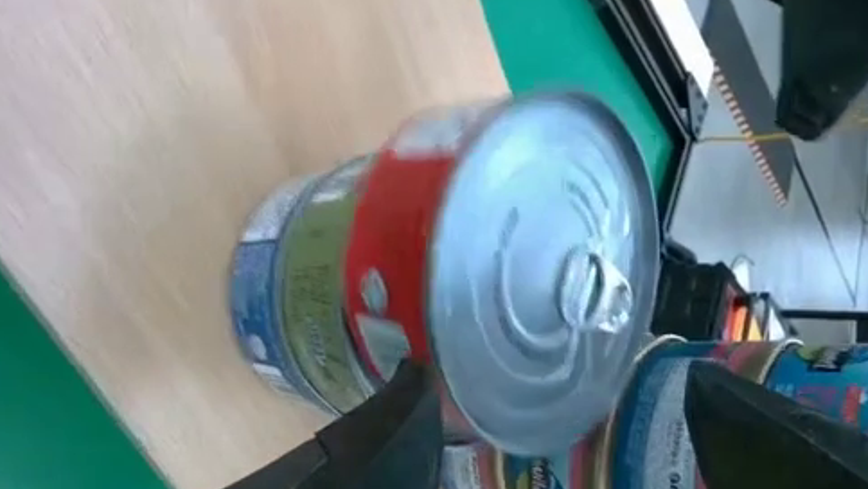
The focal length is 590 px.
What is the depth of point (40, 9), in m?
0.141
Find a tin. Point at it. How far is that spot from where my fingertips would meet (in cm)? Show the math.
Where the fingertips would meet: at (572, 390), depth ≈ 10.9 cm
Tin: at (502, 266), depth ≈ 12.5 cm
Forward = object depth − fingertip depth = 12.5 − 10.9 = 1.6 cm
Right of the fingertips ≈ -1.3 cm
Down from the fingertips ≈ -2.3 cm
Total distance = √(forward² + right² + down²) = √(1.6² + (-1.3)² + (-2.3)²) = 3.1 cm
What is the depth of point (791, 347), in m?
0.175
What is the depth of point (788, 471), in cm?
7.5
